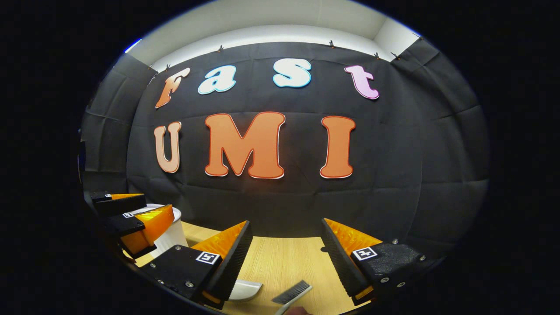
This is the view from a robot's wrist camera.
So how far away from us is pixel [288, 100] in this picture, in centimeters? 61.8 cm
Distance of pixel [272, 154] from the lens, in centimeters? 62.5 cm
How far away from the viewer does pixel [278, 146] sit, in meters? 0.622 m
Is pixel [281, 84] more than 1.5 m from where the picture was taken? no
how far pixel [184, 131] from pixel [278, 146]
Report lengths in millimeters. 539 mm
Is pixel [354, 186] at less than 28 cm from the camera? no
